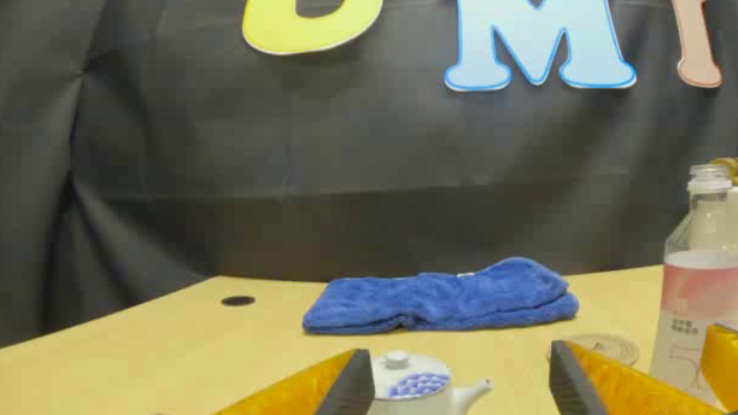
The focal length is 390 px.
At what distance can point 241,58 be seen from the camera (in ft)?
2.38

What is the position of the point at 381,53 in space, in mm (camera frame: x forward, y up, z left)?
(680, 329, -13)

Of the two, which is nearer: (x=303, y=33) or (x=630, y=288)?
(x=630, y=288)

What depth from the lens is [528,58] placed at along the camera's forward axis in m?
0.63

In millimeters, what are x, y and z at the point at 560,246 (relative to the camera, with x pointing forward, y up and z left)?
(647, -87, -349)

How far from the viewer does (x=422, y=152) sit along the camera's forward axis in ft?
2.22

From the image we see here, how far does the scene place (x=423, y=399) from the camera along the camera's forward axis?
0.19 meters

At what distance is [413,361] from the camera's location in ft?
0.73

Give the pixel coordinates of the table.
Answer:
(141, 343)

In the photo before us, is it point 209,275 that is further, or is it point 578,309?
point 209,275

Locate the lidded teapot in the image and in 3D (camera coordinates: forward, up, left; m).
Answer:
[416,411], at (0.190, -0.132, -0.020)

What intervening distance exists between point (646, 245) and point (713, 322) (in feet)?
1.87

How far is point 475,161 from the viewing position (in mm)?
662

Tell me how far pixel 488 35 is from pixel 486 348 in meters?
0.61

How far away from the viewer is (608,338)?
33.6cm

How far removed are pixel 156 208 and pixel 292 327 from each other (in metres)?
0.50

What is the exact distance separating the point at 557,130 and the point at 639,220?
263 millimetres

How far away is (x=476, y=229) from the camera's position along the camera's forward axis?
67.0 cm

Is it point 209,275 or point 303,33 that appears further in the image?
point 209,275
